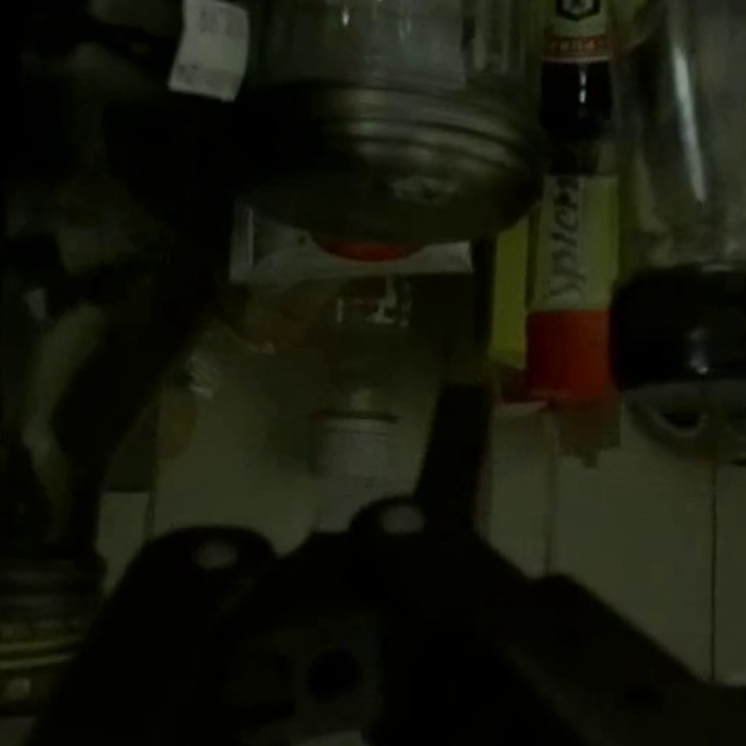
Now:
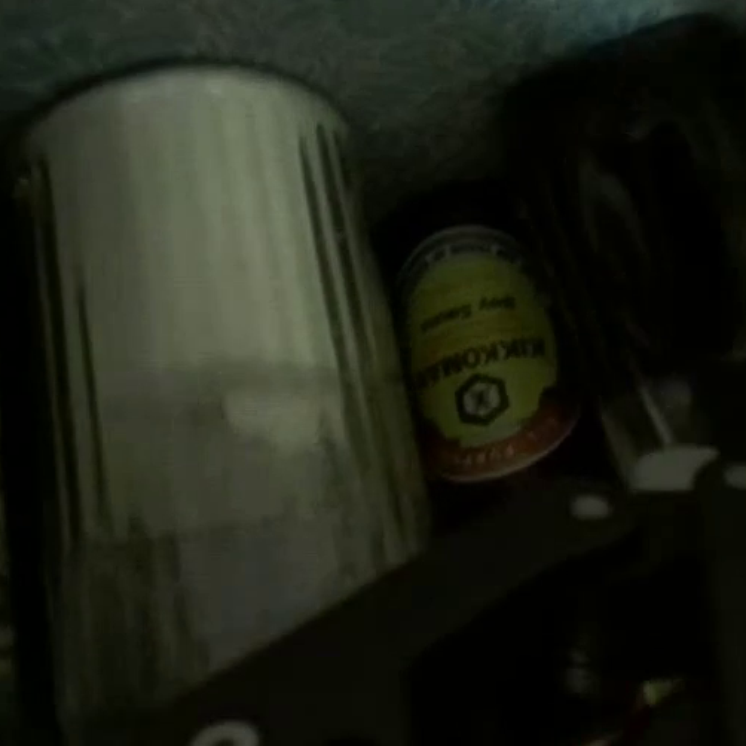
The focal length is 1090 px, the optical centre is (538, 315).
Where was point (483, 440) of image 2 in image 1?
[571, 33]
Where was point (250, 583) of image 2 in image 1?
[419, 9]
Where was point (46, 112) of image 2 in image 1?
out of view
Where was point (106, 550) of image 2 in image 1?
out of view
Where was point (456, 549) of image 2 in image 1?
on the gripper
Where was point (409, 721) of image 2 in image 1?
on the gripper
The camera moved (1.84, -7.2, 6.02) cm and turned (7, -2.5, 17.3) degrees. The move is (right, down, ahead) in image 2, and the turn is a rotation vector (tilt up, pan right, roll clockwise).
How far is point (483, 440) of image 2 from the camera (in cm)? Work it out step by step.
Same point in image 1: (571, 33)
Lens distortion: small
Without the rotation = (571, 33) rotated by (-7, 2.5, -17.3) degrees = (553, 165)
Shift in y = 165 - 440 = -275 px
Pixels from centre = 165 - 315 = -150 px
Depth = (focal length * move down - pixels from centre * move ahead) / shift = (1090 * (-7.2) - (-150) * 6.02) / (-275) = (-7848 - (-903)) / (-275) = -6945 / (-275) = 25.3 cm
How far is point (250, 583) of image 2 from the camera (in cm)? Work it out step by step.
Same point in image 1: (419, 9)
Lens distortion: small
Without the rotation = (419, 9) rotated by (-7, 2.5, -17.3) degrees = (405, 188)
Shift in y = 188 - 583 = -395 px
Pixels from centre = 188 - 315 = -127 px
Depth = (focal length * move down - pixels from centre * move ahead) / shift = (1090 * (-7.2) - (-127) * 6.02) / (-395) = (-7848 - (-764.54)) / (-395) = -7083.46 / (-395) = 17.9 cm
